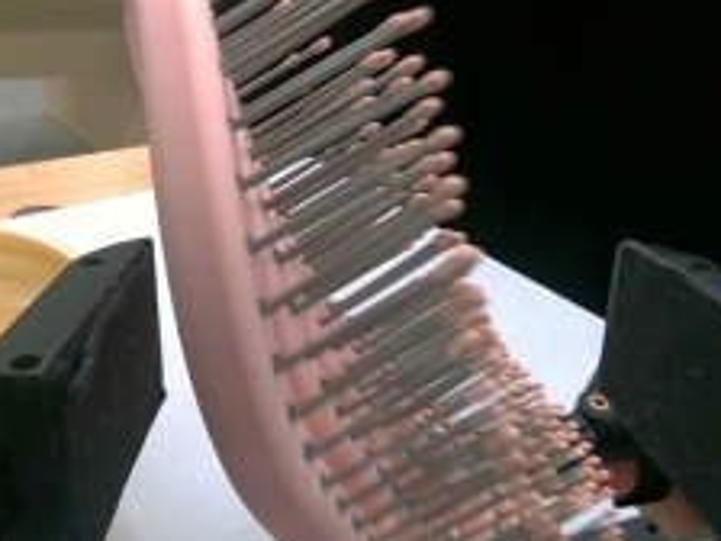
What distance is there between the surface at (188,426) and the surface at (564,326)?
Options: 27 cm | 129 cm | 279 cm | 60 cm
-> 27 cm
Which one's nearer, the surface at (622,185) or the surface at (564,326)?
Options: the surface at (564,326) | the surface at (622,185)
-> the surface at (564,326)
Quick one: depth of the surface at (56,140)?
Options: 111 cm | 61 cm | 202 cm
-> 202 cm
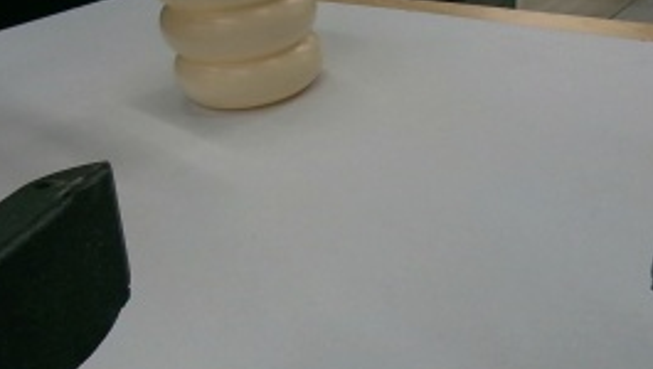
What distance is there between the surface at (70,129) and the surface at (250,185)?
Options: 6 cm | 10 cm | 16 cm
-> 16 cm
Which one's nearer, the surface at (70,129) or the surface at (131,338)?
Options: the surface at (131,338) | the surface at (70,129)
-> the surface at (131,338)
Quick one: depth of the surface at (250,185)?
Options: 28 cm | 16 cm
-> 28 cm
